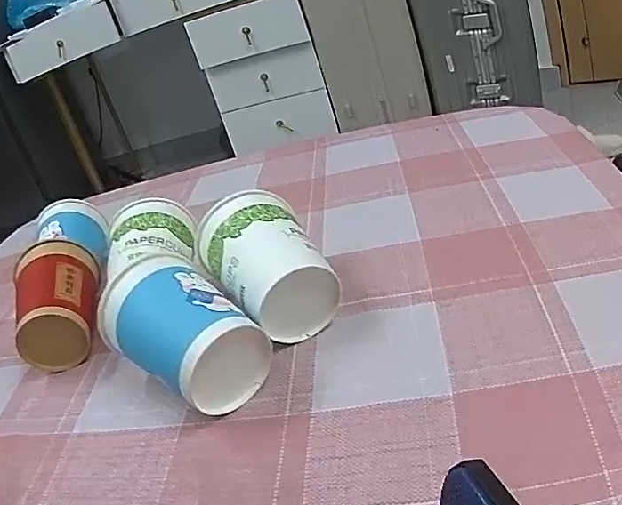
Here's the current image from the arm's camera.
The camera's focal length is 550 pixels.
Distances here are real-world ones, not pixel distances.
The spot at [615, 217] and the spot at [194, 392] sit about 0.315 meters from each other.
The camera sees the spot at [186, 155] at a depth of 2.197 meters.
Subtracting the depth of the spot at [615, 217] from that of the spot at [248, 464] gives -0.104 meters.
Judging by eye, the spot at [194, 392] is 0.262 meters from the camera.
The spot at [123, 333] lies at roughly 0.290 meters from the camera.
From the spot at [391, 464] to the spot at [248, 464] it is 0.071 meters.
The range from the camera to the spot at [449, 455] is 0.230 meters.
